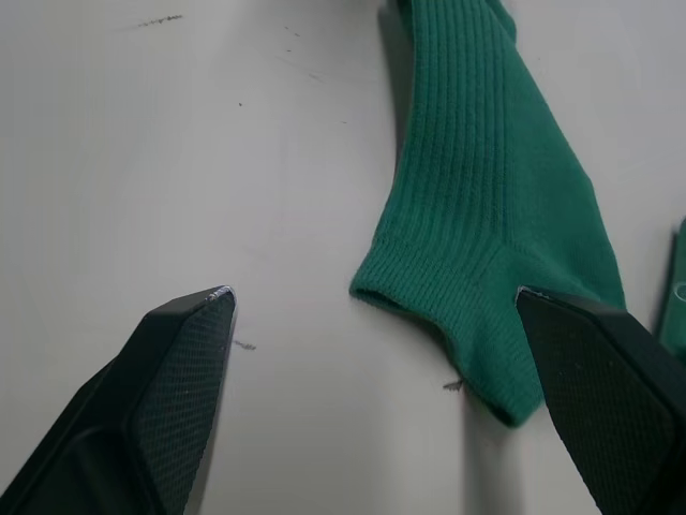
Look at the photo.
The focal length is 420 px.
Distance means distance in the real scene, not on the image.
<question>Report the point-to-point distance between the point at (307, 34) and the point at (435, 498). No need to be exact. Spell it out.</question>
<answer>Sixteen centimetres</answer>
<question>Report the point-to-point distance between the point at (332, 299) and the point at (430, 300). No need to be exact. Spell it out.</question>
<answer>Three centimetres</answer>
<question>Report the point-to-point distance between the point at (323, 399) and the point at (389, 288). No need to be exact. Spell it out.</question>
<answer>Three centimetres</answer>
